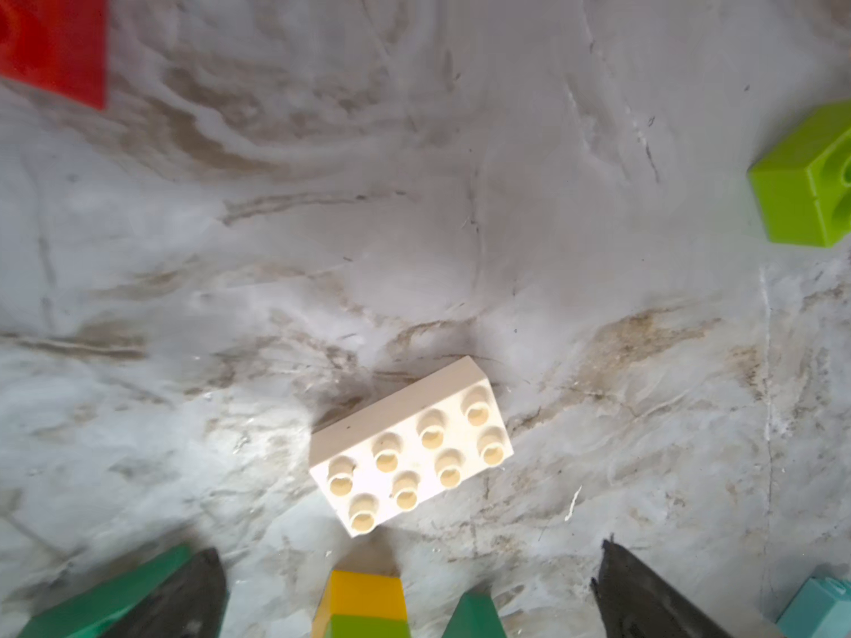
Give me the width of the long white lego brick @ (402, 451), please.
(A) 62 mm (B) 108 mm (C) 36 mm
C
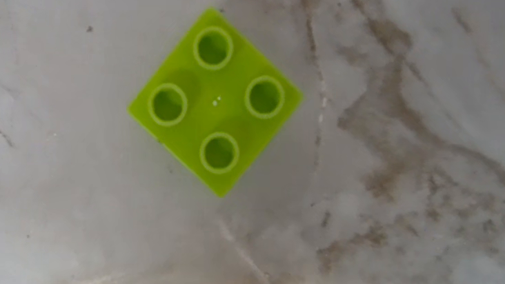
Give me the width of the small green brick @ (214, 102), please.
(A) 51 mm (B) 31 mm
B
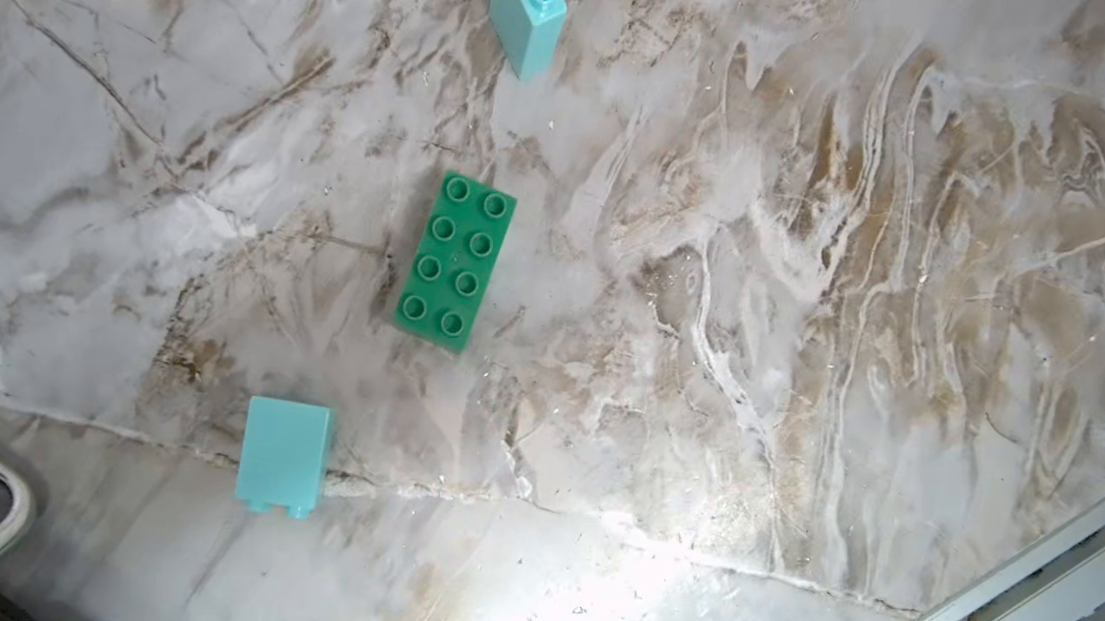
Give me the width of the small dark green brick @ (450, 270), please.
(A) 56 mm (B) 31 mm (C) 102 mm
B
